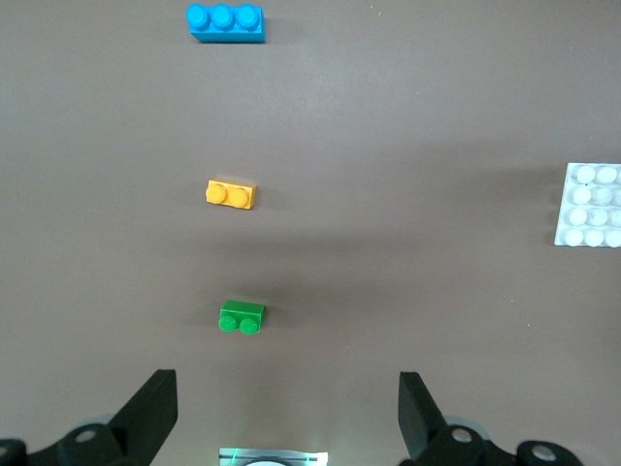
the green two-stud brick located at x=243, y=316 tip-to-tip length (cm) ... 7
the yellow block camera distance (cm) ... 53
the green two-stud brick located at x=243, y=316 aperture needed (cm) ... 4
